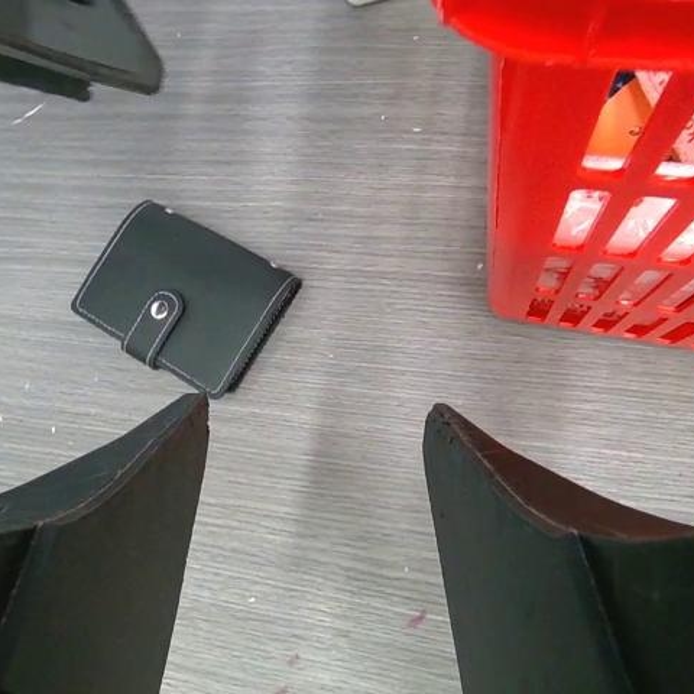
[INFO] the card holder at (191, 302) left or right of hand: Left
[INFO] end effector to the card holder at (191, 302) axial: 5.0 inches
